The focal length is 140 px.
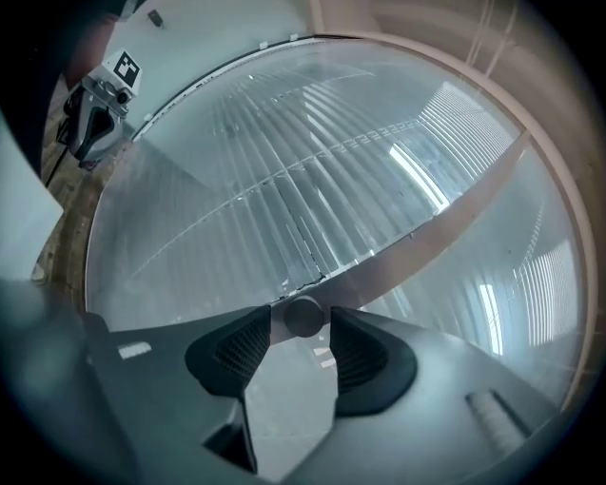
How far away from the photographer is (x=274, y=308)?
0.402ft

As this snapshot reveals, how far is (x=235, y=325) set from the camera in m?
0.063

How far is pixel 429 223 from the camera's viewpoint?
0.113m

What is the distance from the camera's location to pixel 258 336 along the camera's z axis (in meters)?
0.083

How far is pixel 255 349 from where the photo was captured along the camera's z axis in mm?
80

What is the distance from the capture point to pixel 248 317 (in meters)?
0.076
